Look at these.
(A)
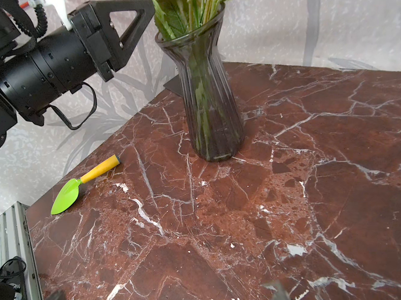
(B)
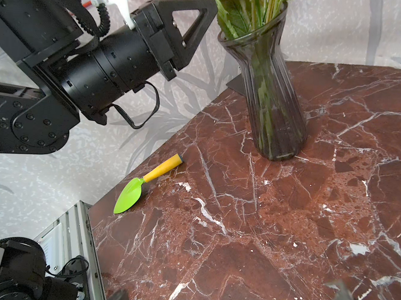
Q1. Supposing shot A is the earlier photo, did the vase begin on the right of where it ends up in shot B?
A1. no

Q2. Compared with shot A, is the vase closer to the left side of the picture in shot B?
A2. no

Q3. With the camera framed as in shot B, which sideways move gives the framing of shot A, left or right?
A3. right

